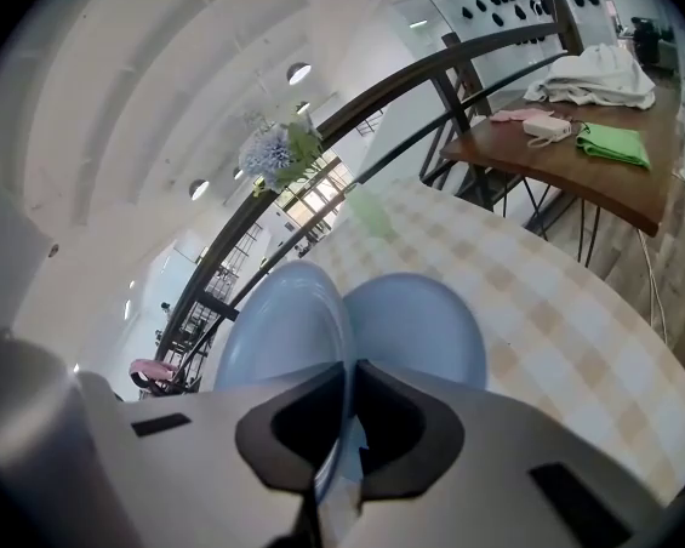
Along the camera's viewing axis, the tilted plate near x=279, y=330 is 155 millimeters out.
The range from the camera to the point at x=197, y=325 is 3437 millimeters.
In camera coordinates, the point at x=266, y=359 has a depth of 151 millimeters.
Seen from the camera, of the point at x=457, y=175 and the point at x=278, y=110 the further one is the point at x=278, y=110.
